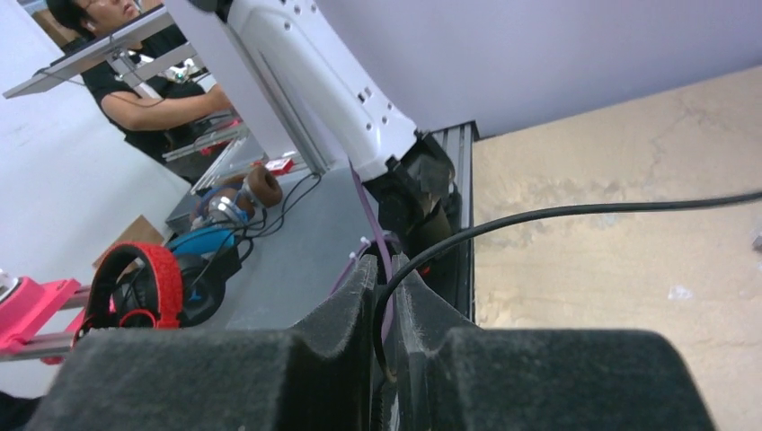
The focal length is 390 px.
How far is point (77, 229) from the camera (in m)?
2.180
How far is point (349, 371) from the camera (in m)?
0.057
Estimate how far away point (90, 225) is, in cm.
224.4
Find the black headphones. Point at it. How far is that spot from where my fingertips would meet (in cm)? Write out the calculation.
Where the fingertips would meet: pixel (384, 261), depth ≈ 15.0 cm
Black headphones: pixel (167, 295), depth ≈ 47.9 cm
Ahead = object depth − fingertip depth = 47.9 − 15.0 = 32.9 cm
Right of the fingertips ≈ -27.1 cm
Down from the fingertips ≈ 7.6 cm
Total distance = √(ahead² + right² + down²) = √(32.9² + (-27.1)² + 7.6²) = 43.3 cm
